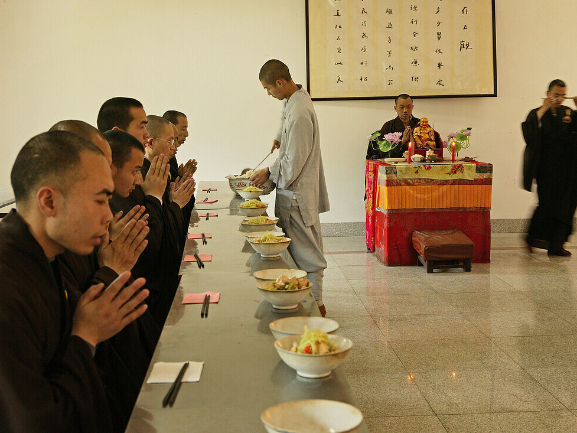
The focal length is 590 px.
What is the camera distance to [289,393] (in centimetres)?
122

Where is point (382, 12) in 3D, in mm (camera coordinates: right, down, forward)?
(1019, -2211, 6412)

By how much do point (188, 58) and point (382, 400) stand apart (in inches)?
189

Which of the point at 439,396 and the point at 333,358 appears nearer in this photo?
the point at 333,358

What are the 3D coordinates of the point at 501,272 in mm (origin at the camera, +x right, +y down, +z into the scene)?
(1770, 466, 4902)

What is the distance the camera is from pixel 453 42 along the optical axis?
6472 millimetres

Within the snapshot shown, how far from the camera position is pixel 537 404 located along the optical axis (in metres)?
2.57

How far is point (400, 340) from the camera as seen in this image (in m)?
3.39

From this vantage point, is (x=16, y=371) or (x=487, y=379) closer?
(x=16, y=371)

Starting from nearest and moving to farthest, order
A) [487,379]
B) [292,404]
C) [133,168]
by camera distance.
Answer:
1. [292,404]
2. [133,168]
3. [487,379]

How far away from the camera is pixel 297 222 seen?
12.2ft

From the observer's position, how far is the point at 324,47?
6.45m

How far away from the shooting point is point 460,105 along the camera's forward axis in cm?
668

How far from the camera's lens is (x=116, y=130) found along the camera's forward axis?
2.52m

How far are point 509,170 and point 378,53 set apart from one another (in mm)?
2023

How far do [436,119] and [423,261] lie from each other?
2251 mm

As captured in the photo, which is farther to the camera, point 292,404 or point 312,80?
point 312,80

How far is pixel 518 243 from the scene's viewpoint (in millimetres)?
6150

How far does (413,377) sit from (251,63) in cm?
447

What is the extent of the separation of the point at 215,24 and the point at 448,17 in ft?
8.32

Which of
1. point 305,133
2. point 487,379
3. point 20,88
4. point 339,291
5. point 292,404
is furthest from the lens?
point 20,88

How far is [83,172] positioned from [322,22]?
217 inches

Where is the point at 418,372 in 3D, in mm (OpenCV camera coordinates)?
(648, 777, 2946)
